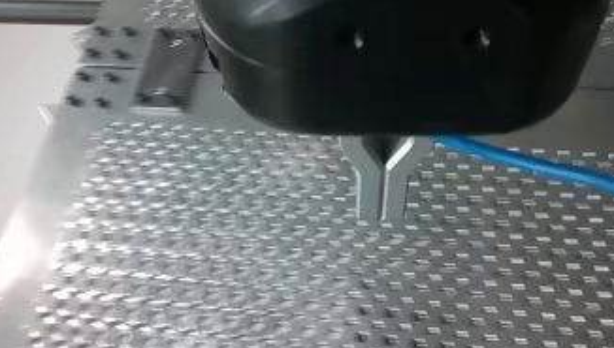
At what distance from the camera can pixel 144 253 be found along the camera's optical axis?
480 millimetres

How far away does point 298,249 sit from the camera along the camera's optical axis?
1.511ft

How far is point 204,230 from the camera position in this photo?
48.2cm

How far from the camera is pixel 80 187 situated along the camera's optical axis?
0.522m

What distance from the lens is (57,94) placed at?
631 millimetres

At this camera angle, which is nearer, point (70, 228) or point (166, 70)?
point (70, 228)

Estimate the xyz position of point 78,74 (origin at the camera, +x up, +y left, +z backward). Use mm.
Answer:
(99, 227, -585)

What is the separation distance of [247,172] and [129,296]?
13.9cm

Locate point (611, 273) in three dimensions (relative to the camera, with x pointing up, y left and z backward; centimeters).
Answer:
(-7.4, -22.5, -41.2)

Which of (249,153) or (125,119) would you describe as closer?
(249,153)

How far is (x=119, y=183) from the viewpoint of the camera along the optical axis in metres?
0.518

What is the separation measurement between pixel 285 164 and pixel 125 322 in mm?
181

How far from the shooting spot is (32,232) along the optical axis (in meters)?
0.506

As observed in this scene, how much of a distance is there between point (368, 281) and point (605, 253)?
7.07 inches

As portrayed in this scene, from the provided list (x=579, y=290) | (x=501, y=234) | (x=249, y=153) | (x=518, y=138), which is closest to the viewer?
(x=579, y=290)

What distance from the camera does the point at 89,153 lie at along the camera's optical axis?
54.0 cm

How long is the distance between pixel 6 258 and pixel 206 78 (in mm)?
236

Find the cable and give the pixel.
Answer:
(592, 179)
